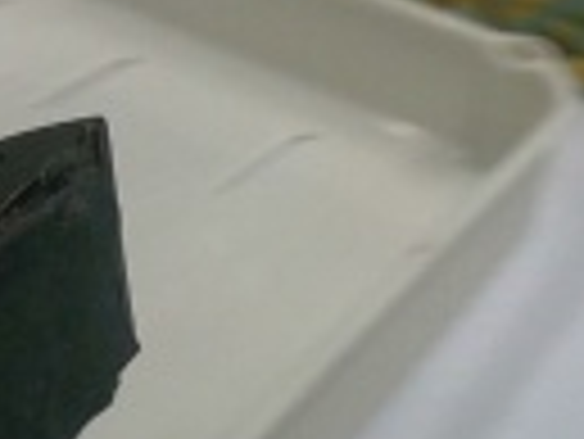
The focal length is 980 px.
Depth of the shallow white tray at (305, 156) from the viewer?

10.6in.

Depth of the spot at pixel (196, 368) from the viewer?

8.5in.

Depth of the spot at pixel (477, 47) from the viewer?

9.7in.

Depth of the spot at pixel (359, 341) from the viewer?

7.2in.

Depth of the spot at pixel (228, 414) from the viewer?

8.1in.

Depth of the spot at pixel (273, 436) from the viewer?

6.7in.

